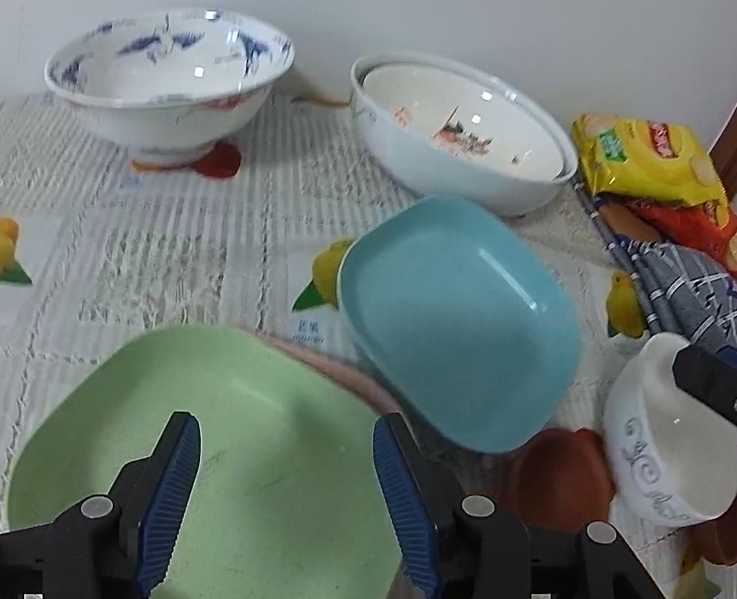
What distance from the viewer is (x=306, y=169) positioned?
318mm

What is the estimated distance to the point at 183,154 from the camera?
0.902 ft

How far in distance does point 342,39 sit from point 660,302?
36.7cm

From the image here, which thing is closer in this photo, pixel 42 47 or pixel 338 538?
pixel 338 538

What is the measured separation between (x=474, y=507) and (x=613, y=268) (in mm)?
355

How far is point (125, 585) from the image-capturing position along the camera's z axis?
4.6cm

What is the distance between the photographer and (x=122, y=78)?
28.7cm

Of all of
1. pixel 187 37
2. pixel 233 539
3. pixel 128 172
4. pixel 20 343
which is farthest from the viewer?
pixel 187 37

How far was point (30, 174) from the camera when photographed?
0.808 ft

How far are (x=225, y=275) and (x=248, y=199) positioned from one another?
70 millimetres

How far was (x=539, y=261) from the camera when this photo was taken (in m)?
0.271

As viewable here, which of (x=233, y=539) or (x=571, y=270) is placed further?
(x=571, y=270)

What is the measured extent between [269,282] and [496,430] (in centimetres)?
15.0

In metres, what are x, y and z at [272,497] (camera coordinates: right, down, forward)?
(-0.039, 0.085, 0.170)

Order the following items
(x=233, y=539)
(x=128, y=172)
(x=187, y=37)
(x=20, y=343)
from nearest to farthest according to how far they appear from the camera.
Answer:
(x=233, y=539), (x=20, y=343), (x=128, y=172), (x=187, y=37)

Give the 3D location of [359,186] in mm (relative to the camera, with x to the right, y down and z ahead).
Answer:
(-5, -85, 322)

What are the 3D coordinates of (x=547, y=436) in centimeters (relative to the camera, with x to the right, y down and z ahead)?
(9.4, 6.7, 20.3)

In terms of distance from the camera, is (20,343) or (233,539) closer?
(233,539)

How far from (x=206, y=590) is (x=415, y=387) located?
0.142m

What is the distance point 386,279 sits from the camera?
0.835 feet

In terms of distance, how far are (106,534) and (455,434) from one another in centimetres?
18.4

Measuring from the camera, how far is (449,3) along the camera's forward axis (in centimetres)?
34.6

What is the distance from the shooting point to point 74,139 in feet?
0.915
